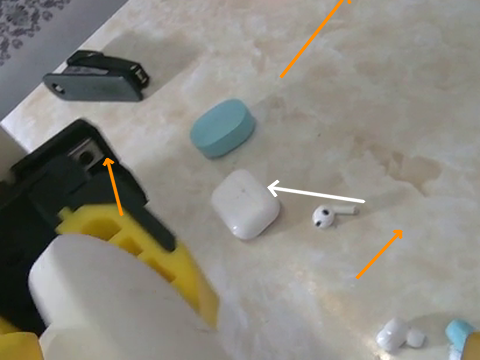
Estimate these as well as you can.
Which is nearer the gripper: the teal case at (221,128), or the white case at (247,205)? white case
